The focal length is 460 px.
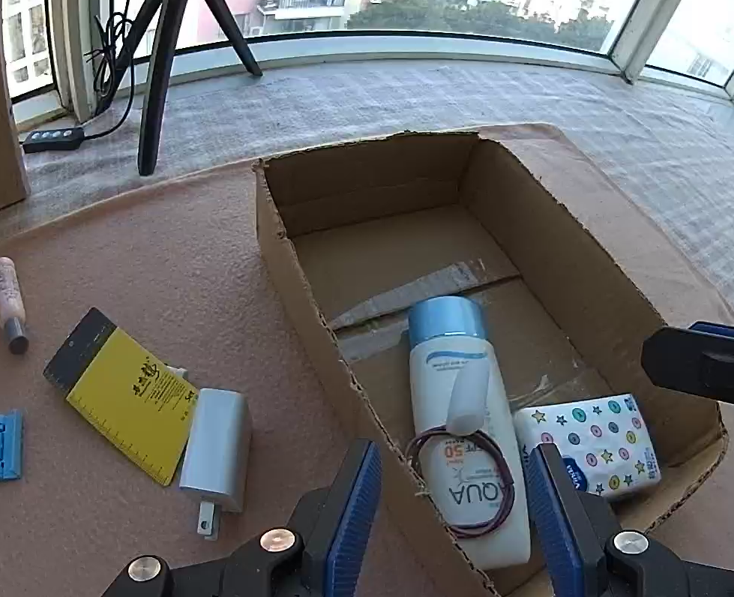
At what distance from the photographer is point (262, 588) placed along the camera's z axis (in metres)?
0.065

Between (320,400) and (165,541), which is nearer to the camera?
(165,541)

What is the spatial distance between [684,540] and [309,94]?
0.501 meters

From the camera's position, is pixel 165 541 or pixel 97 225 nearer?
pixel 165 541

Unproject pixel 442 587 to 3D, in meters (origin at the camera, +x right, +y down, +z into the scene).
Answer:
(0.029, 0.127, 0.174)

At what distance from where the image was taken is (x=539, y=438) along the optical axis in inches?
7.74

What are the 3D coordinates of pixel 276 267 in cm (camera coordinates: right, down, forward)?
(-5.1, -1.7, 25.4)

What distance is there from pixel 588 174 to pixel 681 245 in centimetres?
12.6

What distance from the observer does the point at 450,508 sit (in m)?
0.176

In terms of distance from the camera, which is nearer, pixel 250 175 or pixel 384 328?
pixel 384 328

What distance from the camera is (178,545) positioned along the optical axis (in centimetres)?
17.9

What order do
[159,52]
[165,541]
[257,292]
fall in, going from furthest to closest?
[159,52]
[257,292]
[165,541]

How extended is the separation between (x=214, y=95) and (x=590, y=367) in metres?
0.425

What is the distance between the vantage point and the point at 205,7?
0.411 metres

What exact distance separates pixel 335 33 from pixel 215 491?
541 millimetres

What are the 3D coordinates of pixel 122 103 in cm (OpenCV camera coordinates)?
(-25.5, -19.6, 39.2)

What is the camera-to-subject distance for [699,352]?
10.8 centimetres

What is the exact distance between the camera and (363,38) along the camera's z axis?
0.534m

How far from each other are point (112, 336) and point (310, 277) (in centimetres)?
12.4

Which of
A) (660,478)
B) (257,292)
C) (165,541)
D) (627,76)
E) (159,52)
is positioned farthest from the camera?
(627,76)

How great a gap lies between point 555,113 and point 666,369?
1.686 feet

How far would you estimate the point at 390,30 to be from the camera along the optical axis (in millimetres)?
551

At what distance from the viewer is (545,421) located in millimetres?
202
